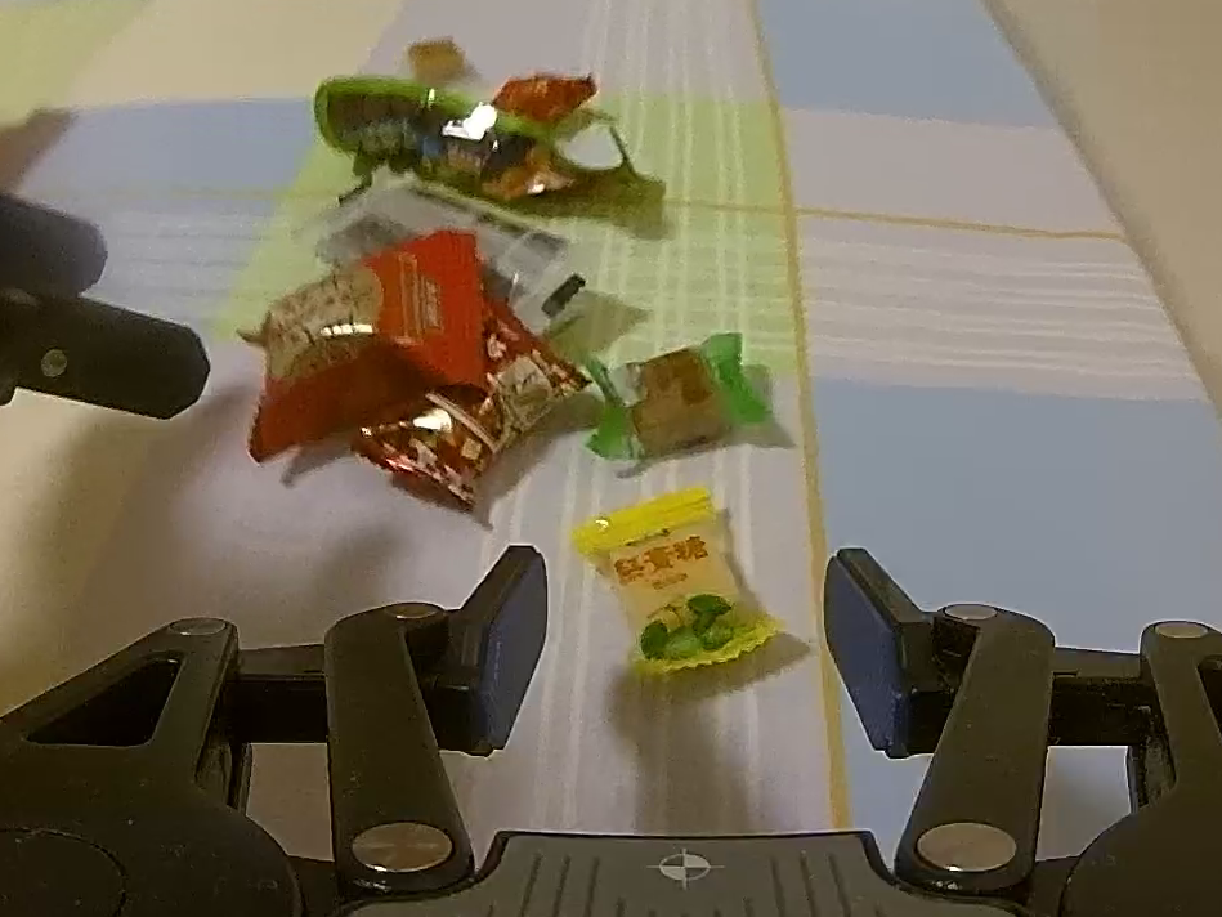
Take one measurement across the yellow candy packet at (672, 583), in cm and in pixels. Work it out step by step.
Physical size ≈ 2.5 cm
Edge pixels: (623, 608), (731, 555)
Size in the image = √((731 - 623)² + (608 - 555)²) = 120 px
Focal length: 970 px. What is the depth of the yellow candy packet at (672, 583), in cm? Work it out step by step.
Depth = focal length · physical size / size in the image = 970 · 2.5 / 120 = 20.2 cm
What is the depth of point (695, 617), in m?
0.187
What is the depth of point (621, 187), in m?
0.311
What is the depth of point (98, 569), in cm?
20.0
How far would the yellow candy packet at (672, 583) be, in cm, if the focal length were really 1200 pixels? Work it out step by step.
Depth = focal length · physical size / size in the image = 1200 · 2.5 / 120 = 25.0 cm
